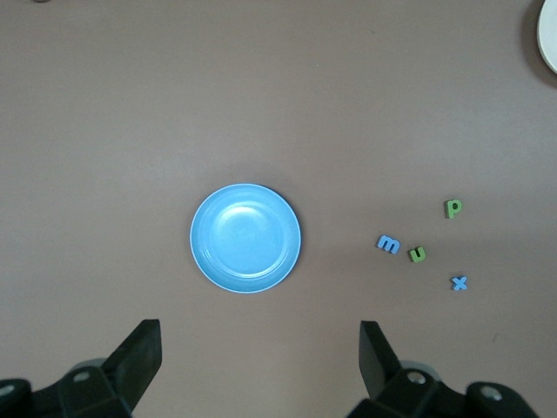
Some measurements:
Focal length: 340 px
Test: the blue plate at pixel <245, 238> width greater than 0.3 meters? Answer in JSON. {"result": false}
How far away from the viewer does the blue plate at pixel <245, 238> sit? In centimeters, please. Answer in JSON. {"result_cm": 62.4}
